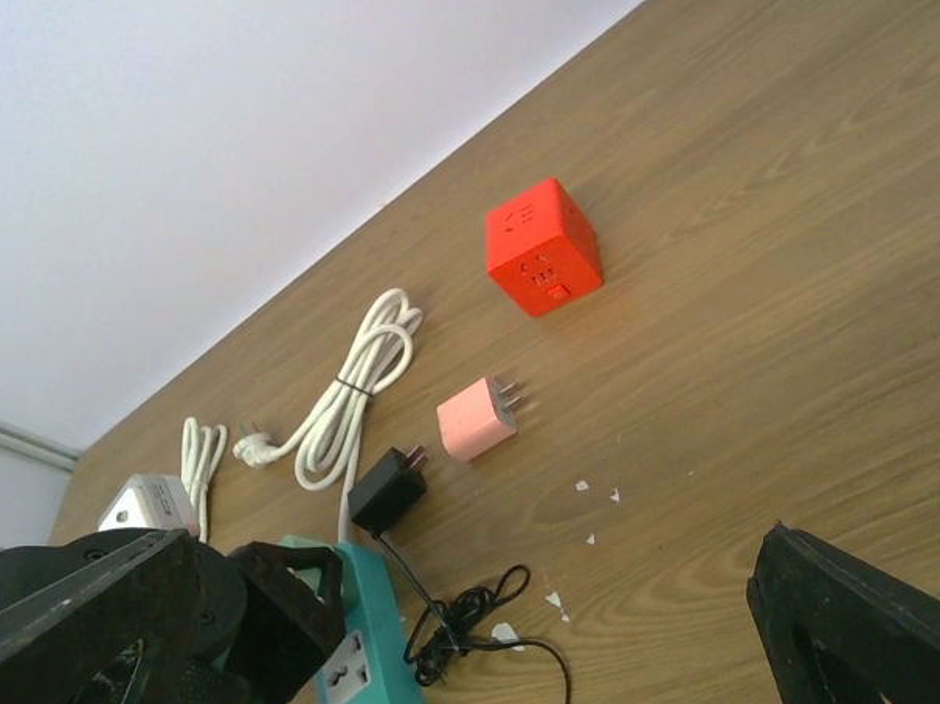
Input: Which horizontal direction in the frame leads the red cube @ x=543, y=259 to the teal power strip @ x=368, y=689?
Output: Left.
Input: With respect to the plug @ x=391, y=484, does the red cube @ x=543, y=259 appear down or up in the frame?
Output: Up.
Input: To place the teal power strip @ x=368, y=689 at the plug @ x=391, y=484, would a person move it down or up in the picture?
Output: Up.
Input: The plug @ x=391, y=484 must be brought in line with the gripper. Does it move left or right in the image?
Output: Right.
